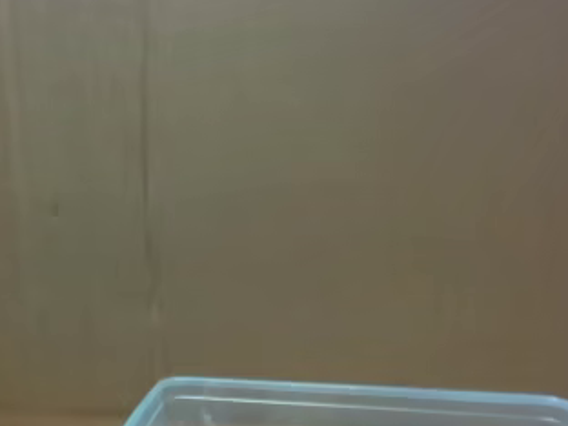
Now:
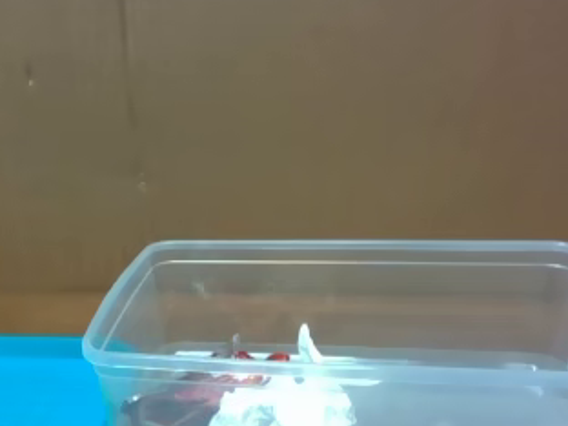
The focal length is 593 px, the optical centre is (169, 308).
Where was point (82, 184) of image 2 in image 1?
[98, 312]
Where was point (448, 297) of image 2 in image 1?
out of view
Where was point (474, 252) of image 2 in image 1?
[470, 400]
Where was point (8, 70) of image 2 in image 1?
[37, 206]
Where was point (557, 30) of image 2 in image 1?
[539, 196]
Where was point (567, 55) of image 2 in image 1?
[549, 219]
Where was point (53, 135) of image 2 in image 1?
[74, 266]
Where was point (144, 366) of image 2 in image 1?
out of view
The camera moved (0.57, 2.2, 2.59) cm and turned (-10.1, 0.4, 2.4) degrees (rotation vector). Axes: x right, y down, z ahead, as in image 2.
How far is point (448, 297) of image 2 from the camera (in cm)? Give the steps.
Same point in image 1: out of view, so can't triangulate
Depth by eye ≈ 44.4 cm
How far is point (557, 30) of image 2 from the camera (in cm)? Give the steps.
Same point in image 1: (539, 196)
Lens distortion: too large to triangulate
Depth by eye ≈ 47.8 cm
